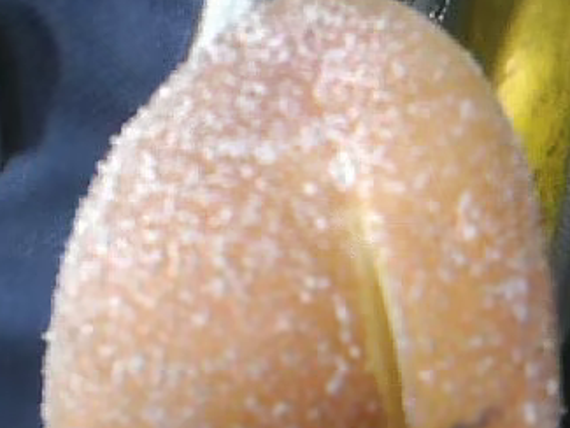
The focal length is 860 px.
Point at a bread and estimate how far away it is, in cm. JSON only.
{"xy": [304, 393], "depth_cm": 7.4}
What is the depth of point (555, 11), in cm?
13.2
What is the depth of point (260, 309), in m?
0.074
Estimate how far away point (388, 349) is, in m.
0.074
